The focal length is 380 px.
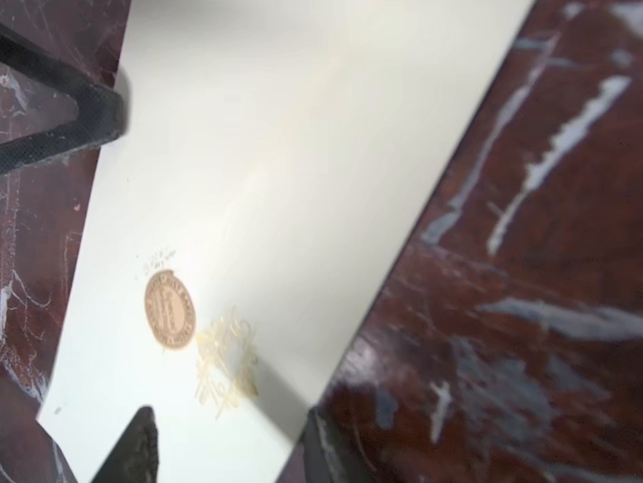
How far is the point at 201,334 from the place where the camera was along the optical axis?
11.7cm

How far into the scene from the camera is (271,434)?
0.359ft

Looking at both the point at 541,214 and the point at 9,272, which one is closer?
the point at 541,214

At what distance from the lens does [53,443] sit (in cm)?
17.3

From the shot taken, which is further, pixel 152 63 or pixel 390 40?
pixel 152 63

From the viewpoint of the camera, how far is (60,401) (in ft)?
0.541

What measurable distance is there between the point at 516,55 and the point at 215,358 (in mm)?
101

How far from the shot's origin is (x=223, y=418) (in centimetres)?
11.7

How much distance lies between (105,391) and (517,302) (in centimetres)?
14.7

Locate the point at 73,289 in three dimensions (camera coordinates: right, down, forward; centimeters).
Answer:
(-10.9, 2.1, 14.8)

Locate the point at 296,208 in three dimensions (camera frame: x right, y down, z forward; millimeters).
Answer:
(-7, -8, 97)

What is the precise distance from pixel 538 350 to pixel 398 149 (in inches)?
1.65

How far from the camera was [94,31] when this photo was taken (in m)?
0.123

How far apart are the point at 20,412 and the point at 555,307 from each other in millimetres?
250

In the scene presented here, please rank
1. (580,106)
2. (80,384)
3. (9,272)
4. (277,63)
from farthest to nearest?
(9,272) > (80,384) > (277,63) > (580,106)

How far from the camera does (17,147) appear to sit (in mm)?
113

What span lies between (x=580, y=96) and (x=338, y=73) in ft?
0.139

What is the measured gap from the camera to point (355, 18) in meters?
0.084

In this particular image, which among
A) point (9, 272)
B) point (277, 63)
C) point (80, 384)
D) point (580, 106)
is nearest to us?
point (580, 106)

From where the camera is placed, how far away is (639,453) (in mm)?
78

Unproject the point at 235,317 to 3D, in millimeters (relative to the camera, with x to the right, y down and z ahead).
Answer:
(-26, 21, 109)

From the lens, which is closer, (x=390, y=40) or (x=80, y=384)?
(x=390, y=40)
